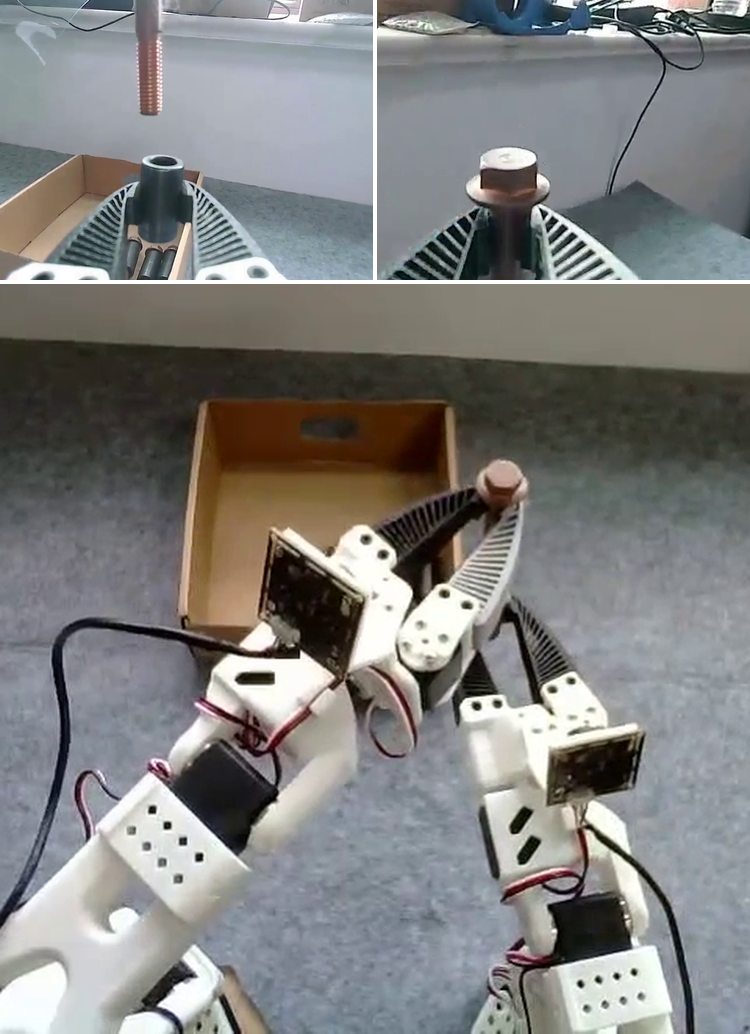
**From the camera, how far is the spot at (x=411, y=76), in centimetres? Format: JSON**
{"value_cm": 45}

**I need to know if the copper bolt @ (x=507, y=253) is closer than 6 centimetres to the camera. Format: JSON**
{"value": false}

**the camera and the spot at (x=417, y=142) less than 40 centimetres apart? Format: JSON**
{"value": false}

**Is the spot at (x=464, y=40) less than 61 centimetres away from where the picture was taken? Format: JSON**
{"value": true}

